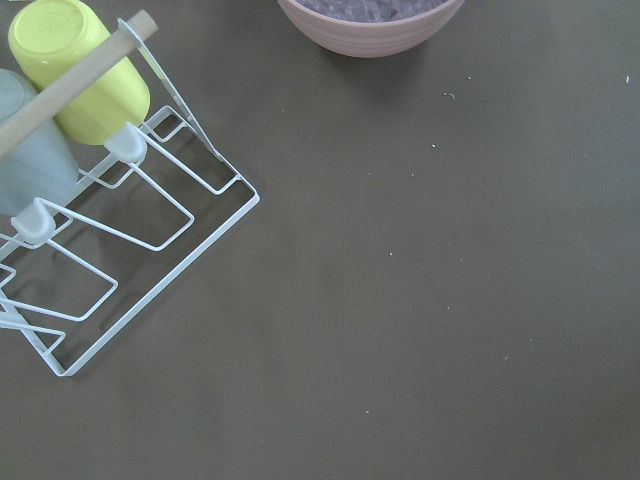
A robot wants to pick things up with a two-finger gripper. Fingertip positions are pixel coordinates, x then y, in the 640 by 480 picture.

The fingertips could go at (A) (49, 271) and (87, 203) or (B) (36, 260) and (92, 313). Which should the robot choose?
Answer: A

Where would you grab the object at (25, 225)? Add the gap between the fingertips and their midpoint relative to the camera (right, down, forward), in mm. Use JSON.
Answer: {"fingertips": [[29, 253], [81, 200]], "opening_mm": 45, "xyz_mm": [-166, -10, 292]}

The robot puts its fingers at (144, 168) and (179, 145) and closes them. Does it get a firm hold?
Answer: Yes

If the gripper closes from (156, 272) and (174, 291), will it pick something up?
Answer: No

